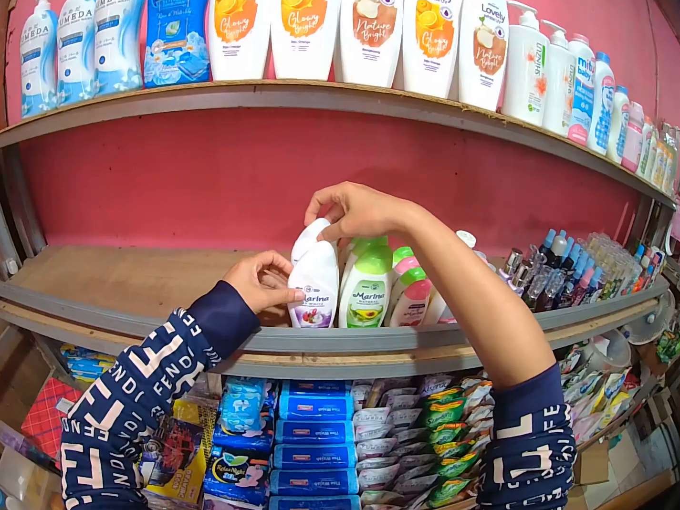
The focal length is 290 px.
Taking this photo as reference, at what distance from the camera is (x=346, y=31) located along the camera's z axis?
27.8 centimetres

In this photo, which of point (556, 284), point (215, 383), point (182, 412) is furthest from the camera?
point (215, 383)

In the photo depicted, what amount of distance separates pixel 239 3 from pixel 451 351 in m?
0.57

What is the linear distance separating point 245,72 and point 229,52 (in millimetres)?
35

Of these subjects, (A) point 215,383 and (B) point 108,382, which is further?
(A) point 215,383

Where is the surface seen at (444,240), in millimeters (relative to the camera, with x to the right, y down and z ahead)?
(102, -13, 274)

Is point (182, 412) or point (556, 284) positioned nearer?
point (556, 284)

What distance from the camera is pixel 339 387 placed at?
28.66 inches

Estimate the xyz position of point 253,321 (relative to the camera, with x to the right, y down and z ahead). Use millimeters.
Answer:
(-96, 76, 314)

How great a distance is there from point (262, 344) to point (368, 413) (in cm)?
43.3

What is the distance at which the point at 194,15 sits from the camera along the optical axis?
0.837ft

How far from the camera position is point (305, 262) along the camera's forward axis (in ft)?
1.17

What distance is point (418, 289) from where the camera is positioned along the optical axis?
402mm

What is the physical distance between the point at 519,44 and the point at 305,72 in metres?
0.32

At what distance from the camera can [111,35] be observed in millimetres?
221

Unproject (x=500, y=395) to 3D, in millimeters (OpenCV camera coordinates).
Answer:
(156, 133, 225)

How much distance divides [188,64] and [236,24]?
9.3 cm

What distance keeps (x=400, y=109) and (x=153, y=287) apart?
52.1 centimetres

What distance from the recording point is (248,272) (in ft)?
1.10

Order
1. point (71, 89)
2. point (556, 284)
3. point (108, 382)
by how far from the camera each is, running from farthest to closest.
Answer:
point (556, 284) > point (71, 89) > point (108, 382)

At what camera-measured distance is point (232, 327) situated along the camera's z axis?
293 millimetres

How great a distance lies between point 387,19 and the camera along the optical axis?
27.1 cm

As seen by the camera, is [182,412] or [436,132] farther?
[182,412]
